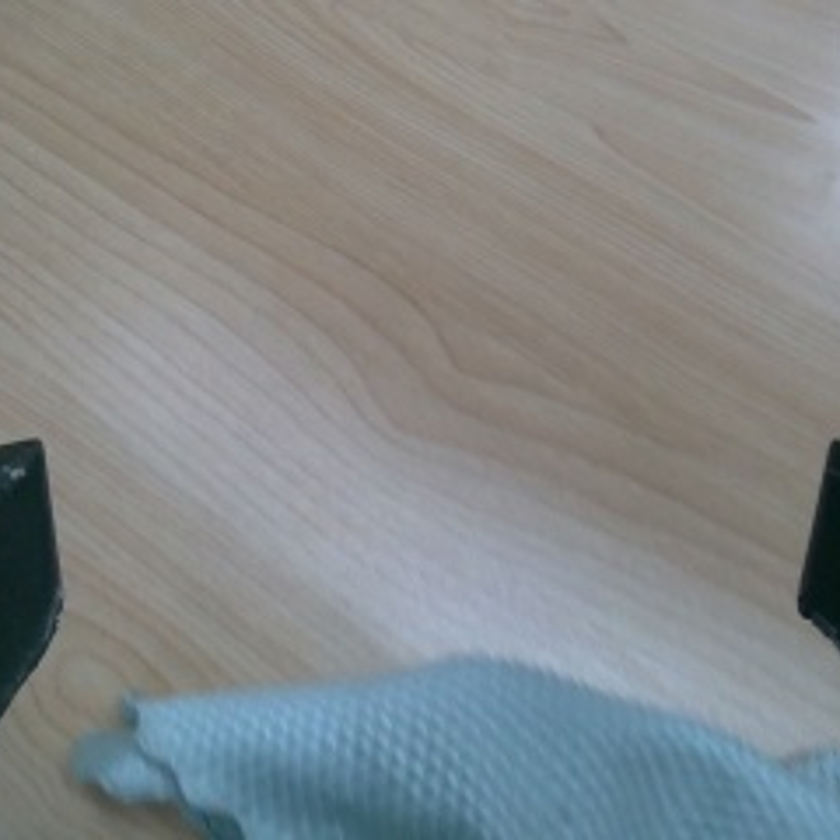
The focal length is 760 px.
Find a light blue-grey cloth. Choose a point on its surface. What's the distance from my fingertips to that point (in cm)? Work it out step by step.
Where the fingertips would meet: at (419, 463), depth ≈ 11.2 cm
Light blue-grey cloth: at (495, 750), depth ≈ 15.2 cm
Ahead = object depth - fingertip depth = 15.2 - 11.2 = 4.0 cm
Right of the fingertips ≈ 1.9 cm
Down from the fingertips ≈ 6.0 cm
Distance = sqrt(ahead^2 + right^2 + down^2) = sqrt(4.0^2 + 1.9^2 + 6.0^2) = 7.5 cm
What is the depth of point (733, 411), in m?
0.202
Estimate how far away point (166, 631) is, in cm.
17.4
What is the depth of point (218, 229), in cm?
23.6
